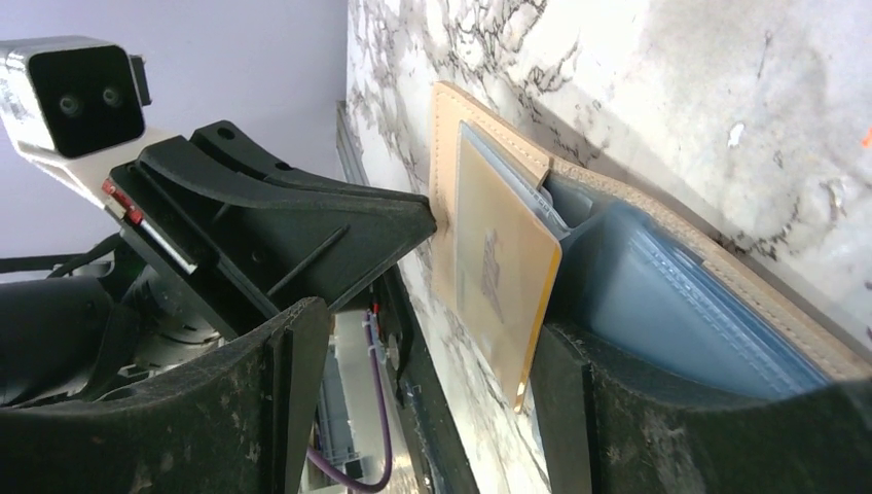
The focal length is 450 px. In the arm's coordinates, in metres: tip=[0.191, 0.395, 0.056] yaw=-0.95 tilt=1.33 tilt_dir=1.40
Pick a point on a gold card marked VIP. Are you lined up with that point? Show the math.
Gold card marked VIP: at (504, 289)
Spot straight below the gripper: (478, 301)
Error right in the image ~ 0.020 m
Error up in the image ~ 0.008 m
Image right, in the arm's axes = (cos(yaw), sin(yaw)) = (cos(-0.95), sin(-0.95)) = (0.582, -0.813)
Image up, in the arm's axes = (-sin(yaw), cos(yaw)) = (0.813, 0.582)
Move = error right * image right + error up * image up = 0.020 * (0.582, -0.813) + 0.008 * (0.813, 0.582) = (0.018, -0.012) m
New position = tip + move = (0.191, 0.395) + (0.018, -0.012) = (0.209, 0.383) m
Distance to move = sqrt(0.018**2 + (-0.012)**2) = 0.022 m
Lined up (within 0.02 m)? 0.022 >= 0.02, so no
